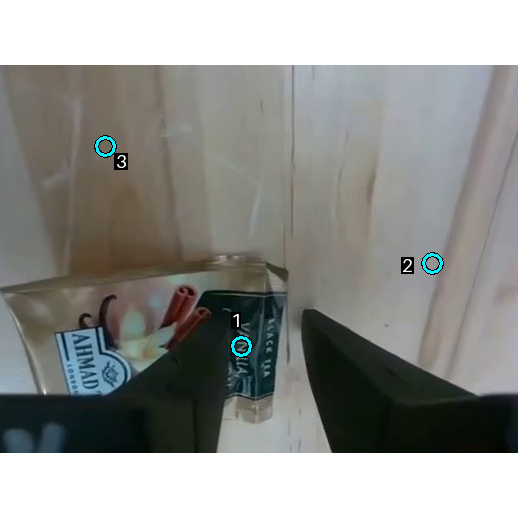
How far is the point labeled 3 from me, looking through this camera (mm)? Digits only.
69
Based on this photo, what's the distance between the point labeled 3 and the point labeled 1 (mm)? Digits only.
56
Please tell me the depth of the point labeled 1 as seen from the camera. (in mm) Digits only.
89
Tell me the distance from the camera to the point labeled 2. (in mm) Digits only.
92
